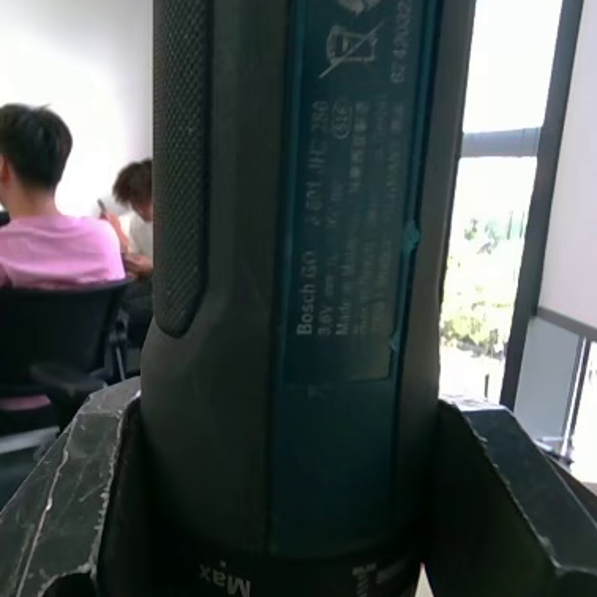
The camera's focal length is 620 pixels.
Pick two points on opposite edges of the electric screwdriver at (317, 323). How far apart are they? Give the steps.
Physical span ≈ 3.1 cm
Edge pixels: (154, 318), (437, 327)
Apparent span = sqrt((437 - 154)^2 + (327 - 318)^2) = 283 px
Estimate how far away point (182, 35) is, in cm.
6.2
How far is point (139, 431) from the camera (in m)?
0.077
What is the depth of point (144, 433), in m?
0.077
